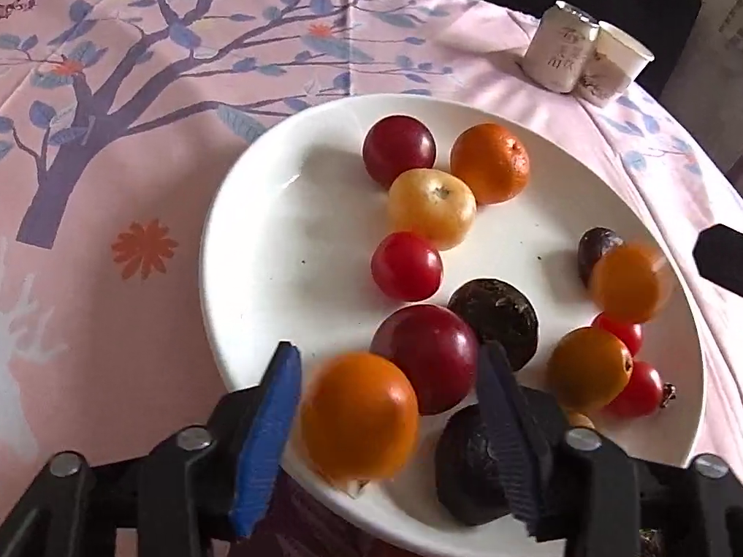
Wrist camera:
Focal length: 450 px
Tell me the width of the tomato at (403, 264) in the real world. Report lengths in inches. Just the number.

1.2

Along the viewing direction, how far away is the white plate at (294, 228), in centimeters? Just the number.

20.8

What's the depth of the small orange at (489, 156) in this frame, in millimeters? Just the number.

239

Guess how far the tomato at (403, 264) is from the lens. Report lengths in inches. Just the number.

7.3

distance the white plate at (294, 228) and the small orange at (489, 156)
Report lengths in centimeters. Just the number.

11.2

